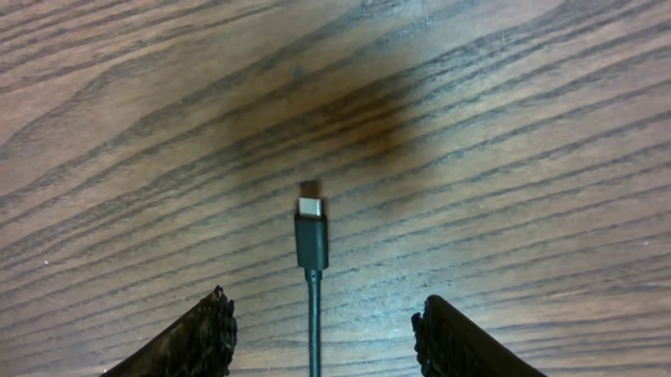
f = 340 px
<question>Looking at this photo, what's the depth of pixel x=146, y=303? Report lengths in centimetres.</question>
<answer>14.4</answer>
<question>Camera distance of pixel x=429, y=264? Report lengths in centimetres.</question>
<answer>12.7</answer>
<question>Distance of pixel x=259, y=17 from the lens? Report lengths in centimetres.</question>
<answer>10.7</answer>
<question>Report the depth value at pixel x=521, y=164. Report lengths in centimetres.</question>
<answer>11.3</answer>
